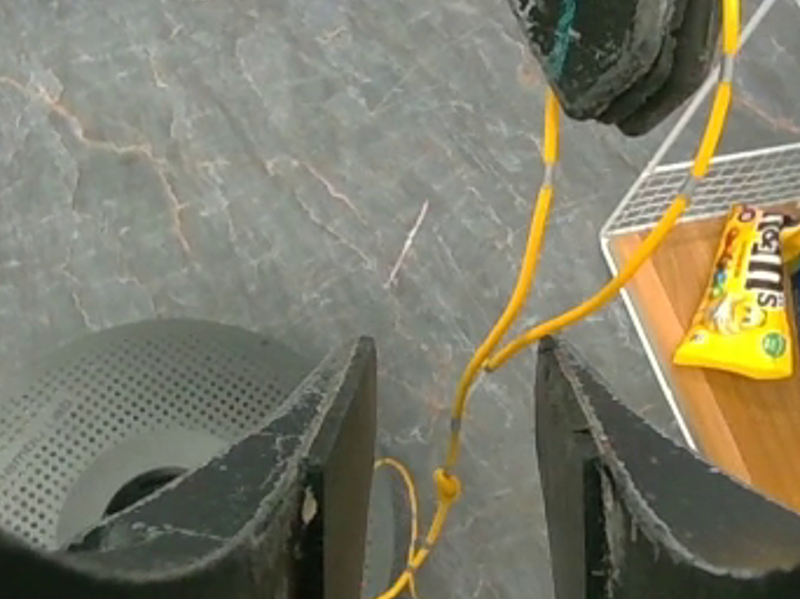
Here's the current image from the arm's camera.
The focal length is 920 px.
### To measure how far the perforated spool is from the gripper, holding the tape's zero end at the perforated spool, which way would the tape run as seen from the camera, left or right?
right

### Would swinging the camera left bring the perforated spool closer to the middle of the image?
yes

